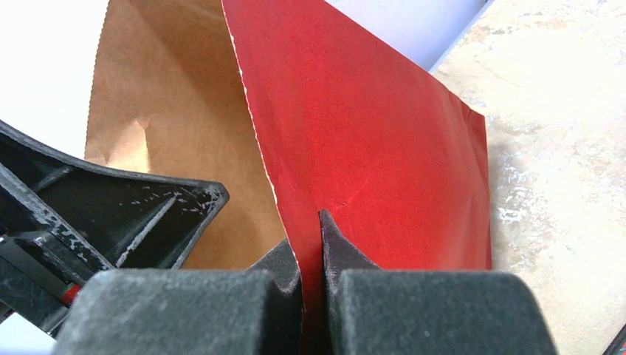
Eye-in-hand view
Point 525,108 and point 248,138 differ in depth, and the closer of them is point 248,138.
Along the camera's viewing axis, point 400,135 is 21.4 centimetres out.
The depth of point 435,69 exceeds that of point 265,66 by 41.6 centimetres.
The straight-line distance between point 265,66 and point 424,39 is 52.4 centimetres.
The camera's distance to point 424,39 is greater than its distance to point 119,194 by 42.6 centimetres.
